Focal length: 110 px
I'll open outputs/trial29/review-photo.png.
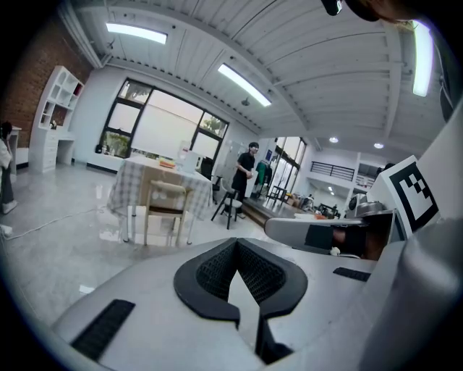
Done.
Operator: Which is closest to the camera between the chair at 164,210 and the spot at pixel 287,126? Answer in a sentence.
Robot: The chair at 164,210 is closer to the camera.
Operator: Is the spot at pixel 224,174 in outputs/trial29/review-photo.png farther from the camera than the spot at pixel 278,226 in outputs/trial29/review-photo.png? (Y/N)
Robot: Y.
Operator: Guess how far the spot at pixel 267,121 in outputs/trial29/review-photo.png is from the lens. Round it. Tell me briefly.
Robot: 10ft from the camera.
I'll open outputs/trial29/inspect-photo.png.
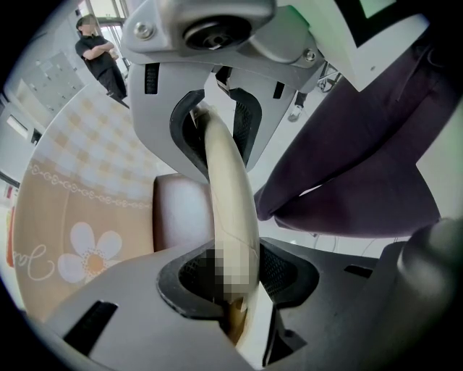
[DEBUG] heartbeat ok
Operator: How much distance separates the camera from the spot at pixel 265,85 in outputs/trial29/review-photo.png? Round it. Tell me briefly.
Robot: Approximately 6ft.
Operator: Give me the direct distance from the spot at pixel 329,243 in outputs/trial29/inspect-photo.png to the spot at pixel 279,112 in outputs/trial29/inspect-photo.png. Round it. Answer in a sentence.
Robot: I'd say 3ft.
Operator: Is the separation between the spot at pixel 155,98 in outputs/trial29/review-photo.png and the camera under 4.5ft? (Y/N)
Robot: N.
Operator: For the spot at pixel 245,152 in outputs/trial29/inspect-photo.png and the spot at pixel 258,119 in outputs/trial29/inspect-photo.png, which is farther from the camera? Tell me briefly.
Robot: Farther: the spot at pixel 245,152 in outputs/trial29/inspect-photo.png
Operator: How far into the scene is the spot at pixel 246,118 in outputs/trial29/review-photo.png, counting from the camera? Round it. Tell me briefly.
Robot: About 11ft.
